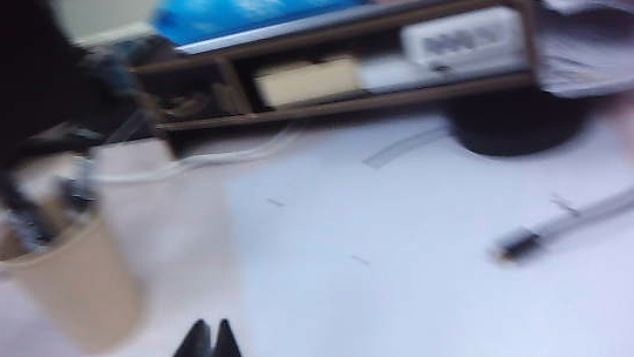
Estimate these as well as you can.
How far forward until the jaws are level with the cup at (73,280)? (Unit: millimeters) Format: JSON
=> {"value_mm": 163}
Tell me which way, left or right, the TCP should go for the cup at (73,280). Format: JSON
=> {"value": "left"}
